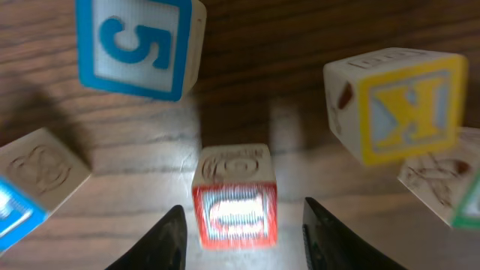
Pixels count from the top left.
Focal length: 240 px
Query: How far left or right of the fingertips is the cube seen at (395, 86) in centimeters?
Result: right by 4.6 cm
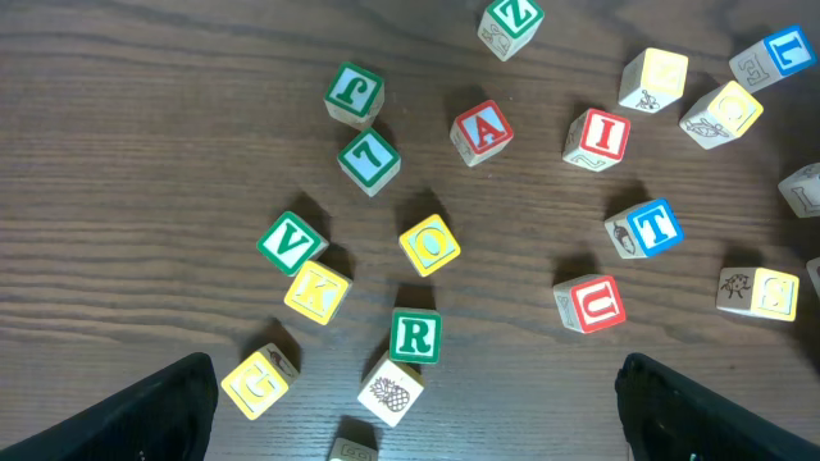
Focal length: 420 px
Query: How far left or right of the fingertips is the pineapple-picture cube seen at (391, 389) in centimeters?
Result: left by 1.2 cm
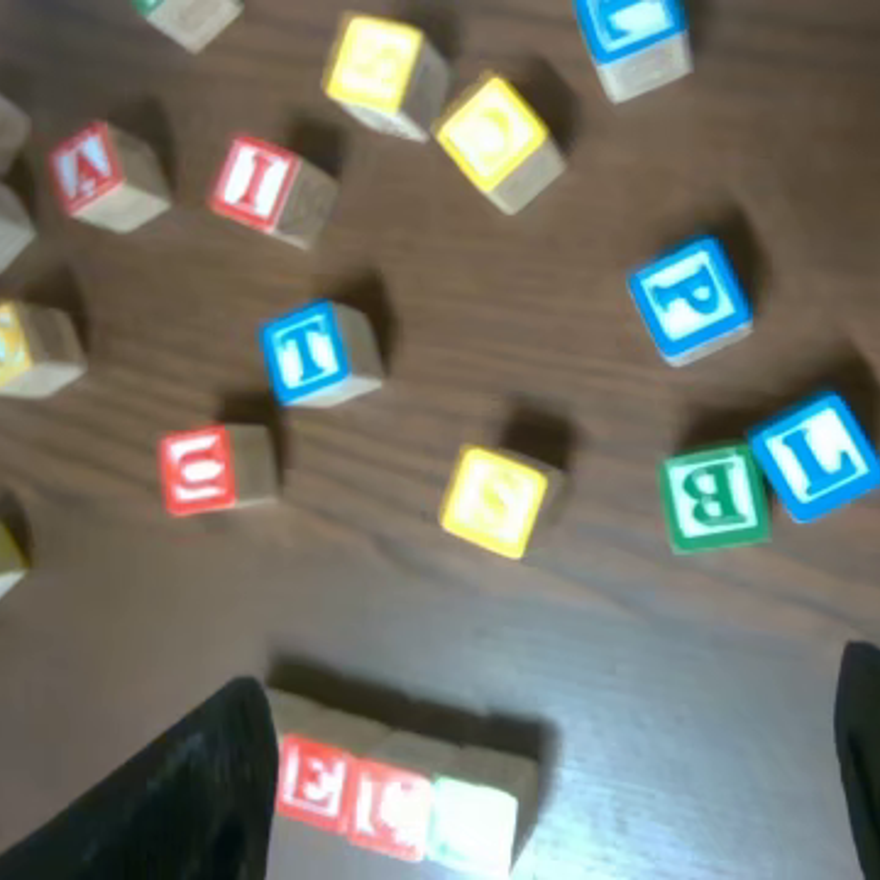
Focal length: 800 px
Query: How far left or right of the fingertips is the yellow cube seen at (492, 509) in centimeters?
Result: left by 1.4 cm
